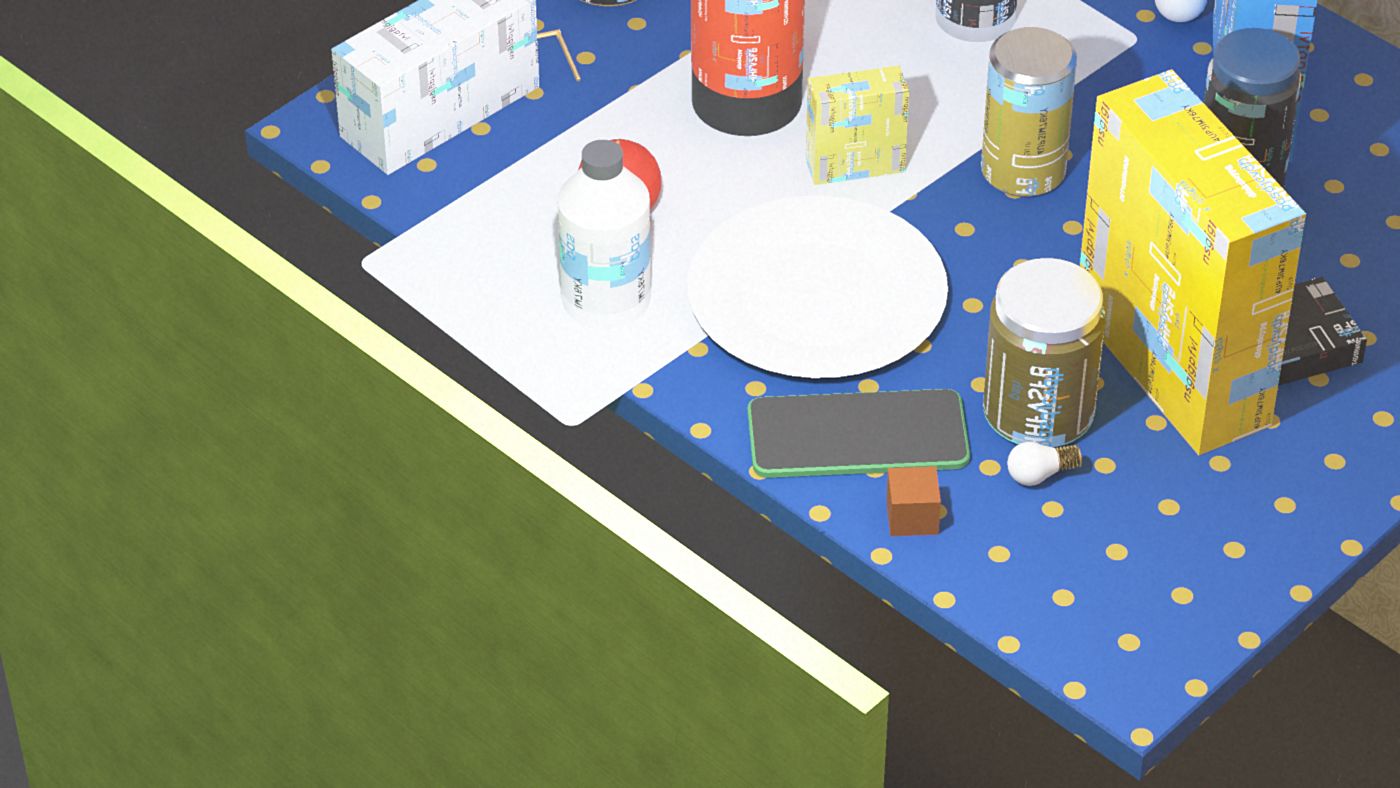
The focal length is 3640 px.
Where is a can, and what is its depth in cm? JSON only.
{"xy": [1028, 111], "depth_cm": 274.2}
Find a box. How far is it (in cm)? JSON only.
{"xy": [432, 74], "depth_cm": 279.7}
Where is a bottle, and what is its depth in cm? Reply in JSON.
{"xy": [604, 240], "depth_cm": 264.5}
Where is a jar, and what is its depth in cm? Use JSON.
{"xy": [1044, 353], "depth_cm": 254.9}
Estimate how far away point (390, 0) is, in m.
4.066
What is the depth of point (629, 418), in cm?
267.9
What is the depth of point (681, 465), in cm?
357.5
